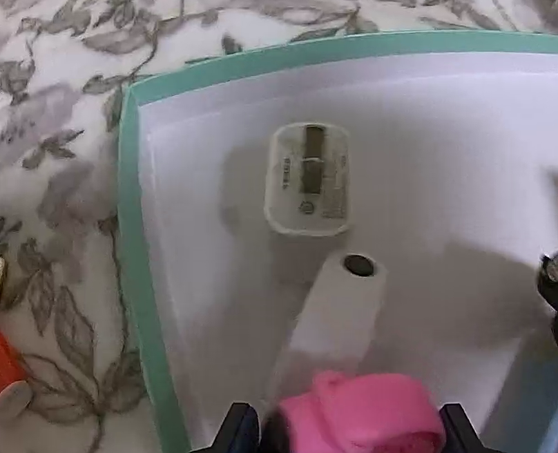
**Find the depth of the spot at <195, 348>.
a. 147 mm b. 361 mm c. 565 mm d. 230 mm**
a.

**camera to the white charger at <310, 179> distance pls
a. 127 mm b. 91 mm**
a.

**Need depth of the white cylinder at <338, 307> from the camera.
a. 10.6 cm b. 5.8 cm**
a.

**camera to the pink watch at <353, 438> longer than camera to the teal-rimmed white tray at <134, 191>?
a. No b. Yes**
a.

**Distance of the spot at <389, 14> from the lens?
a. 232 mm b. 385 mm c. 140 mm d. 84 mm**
a.

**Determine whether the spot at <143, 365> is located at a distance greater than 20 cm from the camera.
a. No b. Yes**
a.

